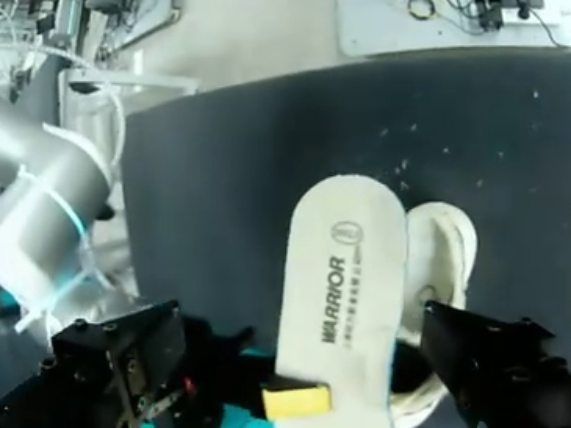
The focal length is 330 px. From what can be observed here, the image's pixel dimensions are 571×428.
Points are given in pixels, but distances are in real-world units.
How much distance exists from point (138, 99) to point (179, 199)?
1.50m

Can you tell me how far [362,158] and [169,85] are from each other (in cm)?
131.5

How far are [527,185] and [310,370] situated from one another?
0.780 feet

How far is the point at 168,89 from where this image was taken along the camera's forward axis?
60.34 inches

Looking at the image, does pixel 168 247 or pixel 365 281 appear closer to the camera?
pixel 365 281

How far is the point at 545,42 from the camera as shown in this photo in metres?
0.58

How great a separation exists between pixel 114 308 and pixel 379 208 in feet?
0.80

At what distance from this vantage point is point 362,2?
2.878 feet

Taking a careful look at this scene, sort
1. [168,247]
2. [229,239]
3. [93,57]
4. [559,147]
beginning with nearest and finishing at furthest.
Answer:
[559,147] → [229,239] → [168,247] → [93,57]

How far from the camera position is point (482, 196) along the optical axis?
26.3cm

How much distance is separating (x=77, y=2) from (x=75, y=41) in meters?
0.38

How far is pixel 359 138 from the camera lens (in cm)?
32.2

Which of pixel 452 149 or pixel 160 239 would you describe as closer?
pixel 452 149

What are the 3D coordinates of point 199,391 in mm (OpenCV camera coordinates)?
(-64, 131, 213)

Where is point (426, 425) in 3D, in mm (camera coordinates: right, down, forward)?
(177, 279, 337)

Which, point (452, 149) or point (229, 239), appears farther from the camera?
point (229, 239)

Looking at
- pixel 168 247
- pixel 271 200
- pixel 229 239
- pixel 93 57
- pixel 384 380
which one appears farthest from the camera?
pixel 93 57

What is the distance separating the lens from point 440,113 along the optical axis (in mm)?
271

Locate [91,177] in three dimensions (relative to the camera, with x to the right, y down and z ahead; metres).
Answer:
(-0.195, -0.034, 0.290)

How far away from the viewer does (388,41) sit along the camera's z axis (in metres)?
0.87

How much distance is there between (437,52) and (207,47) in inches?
41.42

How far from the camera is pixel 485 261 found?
0.27 m

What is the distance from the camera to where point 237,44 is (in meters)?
1.29
